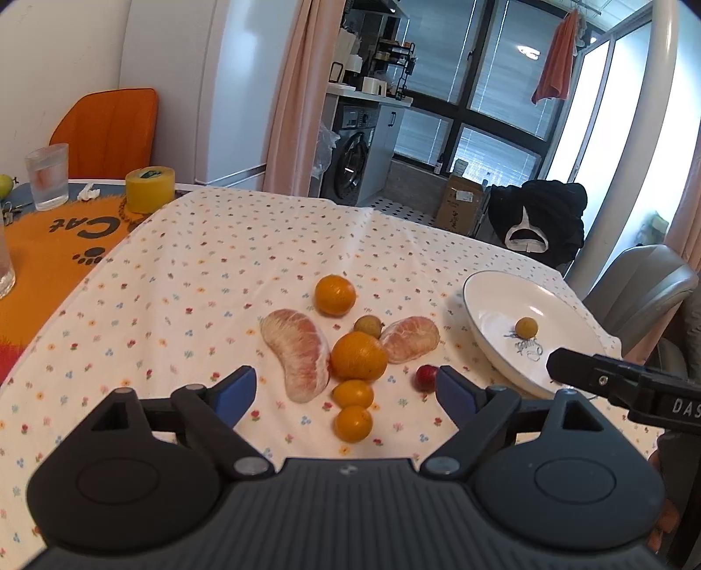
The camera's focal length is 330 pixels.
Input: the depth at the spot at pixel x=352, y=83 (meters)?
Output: About 1.741 m from the camera.
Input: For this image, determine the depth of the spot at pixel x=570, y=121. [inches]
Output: I'd say 68.2 in.
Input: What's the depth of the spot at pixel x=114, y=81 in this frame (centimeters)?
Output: Looks like 76.7 cm.
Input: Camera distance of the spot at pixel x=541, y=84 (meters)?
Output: Maybe 1.517 m.
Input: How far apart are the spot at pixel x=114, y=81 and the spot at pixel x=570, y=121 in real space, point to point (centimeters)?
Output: ~272.0 cm
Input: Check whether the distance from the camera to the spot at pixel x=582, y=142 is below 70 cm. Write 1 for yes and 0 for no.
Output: 0
